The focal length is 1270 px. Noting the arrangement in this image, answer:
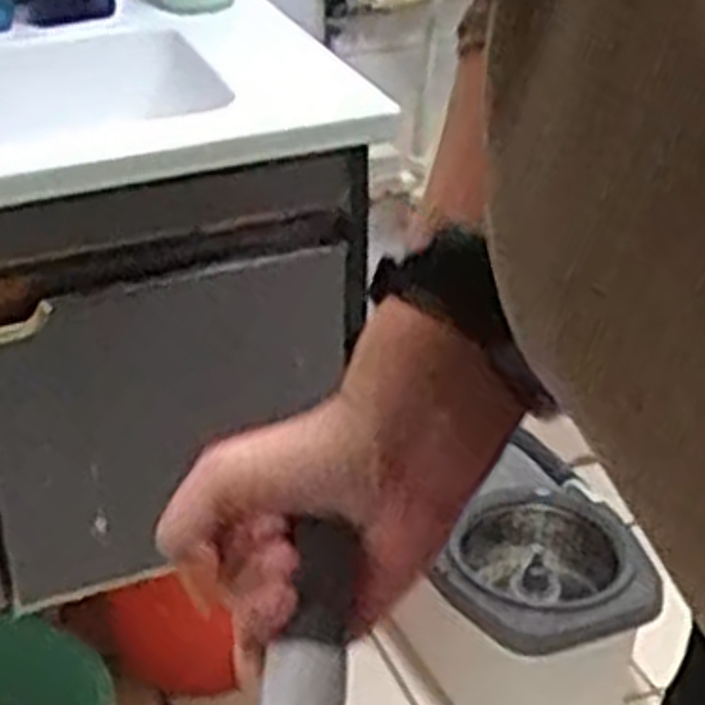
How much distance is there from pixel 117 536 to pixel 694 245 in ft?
3.258

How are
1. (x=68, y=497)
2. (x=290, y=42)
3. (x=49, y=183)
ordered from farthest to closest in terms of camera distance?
(x=290, y=42)
(x=68, y=497)
(x=49, y=183)

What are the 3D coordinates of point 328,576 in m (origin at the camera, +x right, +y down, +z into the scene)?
(-0.010, 0.085, 0.492)

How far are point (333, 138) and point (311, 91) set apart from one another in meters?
0.363

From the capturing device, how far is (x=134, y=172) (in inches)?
43.59

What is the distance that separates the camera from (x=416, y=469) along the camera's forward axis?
19.65 inches

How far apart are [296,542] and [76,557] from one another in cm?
77.4

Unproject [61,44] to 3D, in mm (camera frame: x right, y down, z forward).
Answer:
(-321, -341, 1370)

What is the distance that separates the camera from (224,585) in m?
0.504

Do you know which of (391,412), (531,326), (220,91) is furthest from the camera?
(220,91)

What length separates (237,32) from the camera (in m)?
1.447

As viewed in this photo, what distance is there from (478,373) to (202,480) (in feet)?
0.383

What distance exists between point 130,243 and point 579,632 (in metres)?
0.742

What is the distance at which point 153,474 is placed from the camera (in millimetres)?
1218

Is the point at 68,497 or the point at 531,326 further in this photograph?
the point at 68,497

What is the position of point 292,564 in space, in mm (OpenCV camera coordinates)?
(-23, 80, 485)

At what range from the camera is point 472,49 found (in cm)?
54.5

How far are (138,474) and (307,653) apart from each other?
754mm

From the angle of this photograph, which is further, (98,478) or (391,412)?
(98,478)

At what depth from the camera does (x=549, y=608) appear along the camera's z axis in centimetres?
153.3

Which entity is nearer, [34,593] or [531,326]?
[531,326]

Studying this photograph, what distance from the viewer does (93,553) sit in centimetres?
121.8

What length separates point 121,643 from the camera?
1.567m
